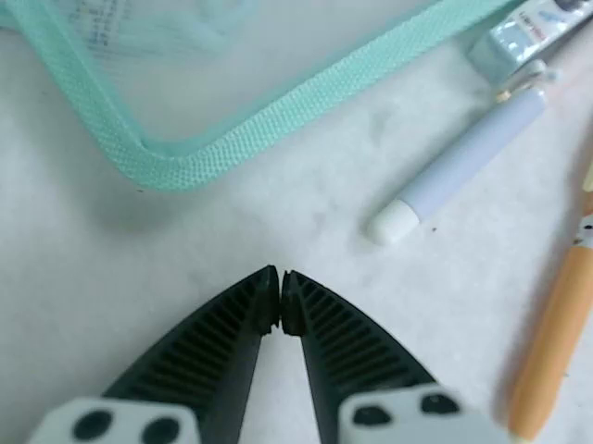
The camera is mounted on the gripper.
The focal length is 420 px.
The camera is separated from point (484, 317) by 13 centimeters.
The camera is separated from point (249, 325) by 10 centimeters.
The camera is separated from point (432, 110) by 14 centimeters.
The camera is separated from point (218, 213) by 14 centimeters.
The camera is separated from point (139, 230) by 14 centimeters.
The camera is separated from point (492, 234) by 14 centimeters.
